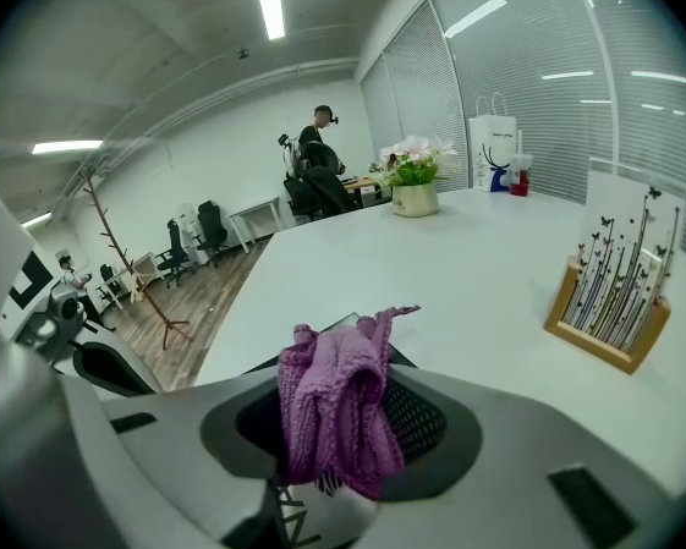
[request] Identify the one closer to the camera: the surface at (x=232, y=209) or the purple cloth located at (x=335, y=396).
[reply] It looks like the purple cloth located at (x=335, y=396) is nearer.
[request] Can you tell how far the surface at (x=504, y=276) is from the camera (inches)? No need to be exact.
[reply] Estimated at 7 in.
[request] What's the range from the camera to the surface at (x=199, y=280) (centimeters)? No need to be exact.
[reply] I'd say 269 cm.
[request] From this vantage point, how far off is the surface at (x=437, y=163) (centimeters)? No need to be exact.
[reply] About 35 cm.
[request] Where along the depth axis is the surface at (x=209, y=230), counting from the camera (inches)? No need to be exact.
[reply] I'd estimate 125 in.
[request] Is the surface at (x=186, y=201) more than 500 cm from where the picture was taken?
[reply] No.
